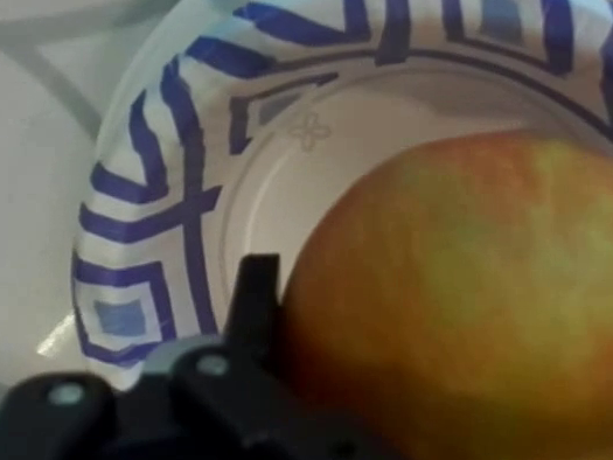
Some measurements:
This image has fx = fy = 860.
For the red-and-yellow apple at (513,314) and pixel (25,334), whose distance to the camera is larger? Pixel (25,334) is further away.
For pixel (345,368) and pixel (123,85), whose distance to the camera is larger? Pixel (123,85) is further away.
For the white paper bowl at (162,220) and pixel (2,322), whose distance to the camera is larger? Pixel (2,322) is further away.
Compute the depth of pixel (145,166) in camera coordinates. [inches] The camera is 7.2 inches from pixel (145,166).
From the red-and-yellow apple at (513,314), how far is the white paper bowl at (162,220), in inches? Approximately 3.9 inches.
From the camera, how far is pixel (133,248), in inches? I'd say 7.7 inches.
